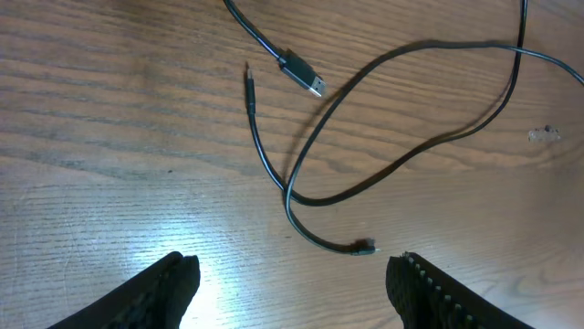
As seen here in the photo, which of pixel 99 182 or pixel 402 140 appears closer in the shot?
pixel 99 182

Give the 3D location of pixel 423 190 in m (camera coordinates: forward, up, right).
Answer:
(0.329, -0.029, 0.144)

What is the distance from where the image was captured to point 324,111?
0.254m

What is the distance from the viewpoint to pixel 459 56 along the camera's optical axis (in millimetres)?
307

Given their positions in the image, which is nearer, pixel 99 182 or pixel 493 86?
pixel 99 182

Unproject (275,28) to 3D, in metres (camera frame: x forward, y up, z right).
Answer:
(0.221, 0.101, -0.014)

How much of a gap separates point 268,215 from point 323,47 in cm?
14.6

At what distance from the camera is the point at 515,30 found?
0.334 m

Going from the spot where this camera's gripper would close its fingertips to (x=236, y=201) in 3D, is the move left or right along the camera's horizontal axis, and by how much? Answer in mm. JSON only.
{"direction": "left", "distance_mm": 45}

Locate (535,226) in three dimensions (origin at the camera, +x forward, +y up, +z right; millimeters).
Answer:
(455, -95, 374)

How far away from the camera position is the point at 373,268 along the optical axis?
323 mm

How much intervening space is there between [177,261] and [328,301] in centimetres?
25.5

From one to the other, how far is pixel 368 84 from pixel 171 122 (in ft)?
0.556

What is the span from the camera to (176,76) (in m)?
0.200

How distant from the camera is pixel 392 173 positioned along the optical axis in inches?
11.95

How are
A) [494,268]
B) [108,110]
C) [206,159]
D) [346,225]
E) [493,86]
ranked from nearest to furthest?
1. [108,110]
2. [206,159]
3. [346,225]
4. [493,86]
5. [494,268]

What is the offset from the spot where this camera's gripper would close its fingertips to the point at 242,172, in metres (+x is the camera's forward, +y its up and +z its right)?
(0.140, 0.028, -0.040)

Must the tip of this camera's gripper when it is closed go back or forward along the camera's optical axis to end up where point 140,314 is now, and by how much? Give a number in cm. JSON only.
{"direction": "back", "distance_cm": 2.7}

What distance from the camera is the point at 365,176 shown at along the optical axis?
0.950 ft

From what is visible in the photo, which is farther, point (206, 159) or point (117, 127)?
point (206, 159)

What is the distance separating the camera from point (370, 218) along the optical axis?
304 mm

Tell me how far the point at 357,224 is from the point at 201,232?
5.98 inches

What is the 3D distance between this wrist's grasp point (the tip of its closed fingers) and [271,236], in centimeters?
16.8

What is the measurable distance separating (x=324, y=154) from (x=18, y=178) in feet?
0.695

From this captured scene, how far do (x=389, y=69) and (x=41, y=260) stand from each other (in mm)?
304

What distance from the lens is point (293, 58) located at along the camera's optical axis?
0.226 metres

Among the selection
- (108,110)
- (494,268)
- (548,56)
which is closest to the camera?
(108,110)
